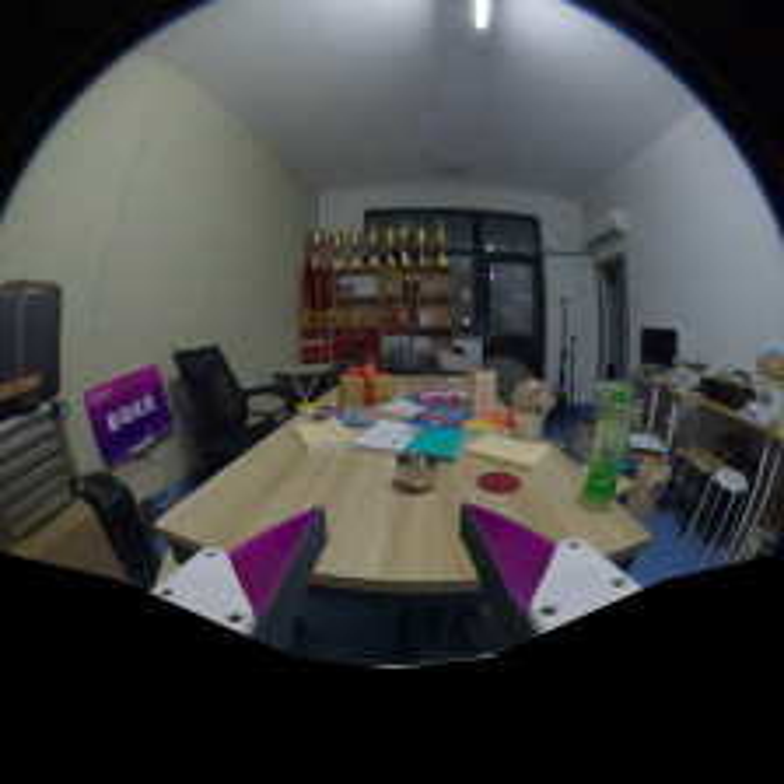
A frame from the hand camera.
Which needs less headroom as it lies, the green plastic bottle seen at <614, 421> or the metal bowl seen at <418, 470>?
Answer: the metal bowl
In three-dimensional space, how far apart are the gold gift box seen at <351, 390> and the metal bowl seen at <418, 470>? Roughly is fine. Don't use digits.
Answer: sixty-four centimetres
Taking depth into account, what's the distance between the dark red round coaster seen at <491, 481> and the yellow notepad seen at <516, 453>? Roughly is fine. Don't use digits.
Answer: fifteen centimetres
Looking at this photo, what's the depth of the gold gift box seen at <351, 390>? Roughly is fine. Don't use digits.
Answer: one hundred thirteen centimetres
